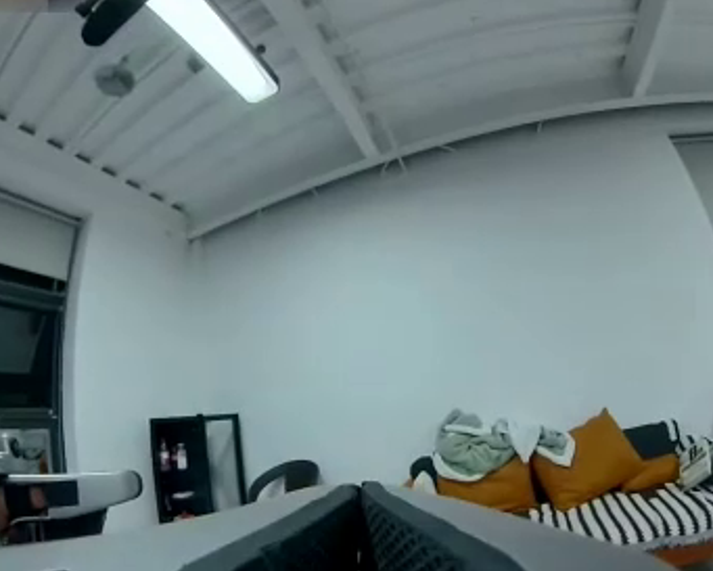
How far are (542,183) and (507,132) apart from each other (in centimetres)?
49.9

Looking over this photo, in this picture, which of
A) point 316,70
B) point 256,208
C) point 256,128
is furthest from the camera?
point 256,208

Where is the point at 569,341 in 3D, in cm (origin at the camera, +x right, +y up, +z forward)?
(123.8, -29.9, 159.8)

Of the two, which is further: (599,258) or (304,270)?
(304,270)

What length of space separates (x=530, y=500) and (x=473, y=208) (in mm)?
1800

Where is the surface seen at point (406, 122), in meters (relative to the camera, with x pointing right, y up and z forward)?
(0.357, 1.197, 2.204)

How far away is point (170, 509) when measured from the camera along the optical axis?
1.707 meters

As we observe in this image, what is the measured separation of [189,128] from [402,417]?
2.438 meters

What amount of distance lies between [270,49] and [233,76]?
0.422 meters

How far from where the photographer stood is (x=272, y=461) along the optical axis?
210.4cm

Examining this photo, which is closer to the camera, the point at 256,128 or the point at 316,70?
the point at 316,70

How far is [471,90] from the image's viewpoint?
1.954m

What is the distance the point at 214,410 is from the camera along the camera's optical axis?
2456mm

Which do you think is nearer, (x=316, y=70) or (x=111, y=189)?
(x=316, y=70)

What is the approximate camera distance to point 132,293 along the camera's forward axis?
2.262m

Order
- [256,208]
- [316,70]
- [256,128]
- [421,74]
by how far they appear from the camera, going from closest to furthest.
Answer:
[316,70], [421,74], [256,128], [256,208]

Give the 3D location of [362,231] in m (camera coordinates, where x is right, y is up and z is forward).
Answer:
(0.047, 0.407, 2.359)

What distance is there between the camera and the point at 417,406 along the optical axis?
6.031 ft

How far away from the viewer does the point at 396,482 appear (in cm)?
173.7

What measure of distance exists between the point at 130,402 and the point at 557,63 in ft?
12.456

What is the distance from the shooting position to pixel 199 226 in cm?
288.3

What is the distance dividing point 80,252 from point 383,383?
2.477 m

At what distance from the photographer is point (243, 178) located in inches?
103.11
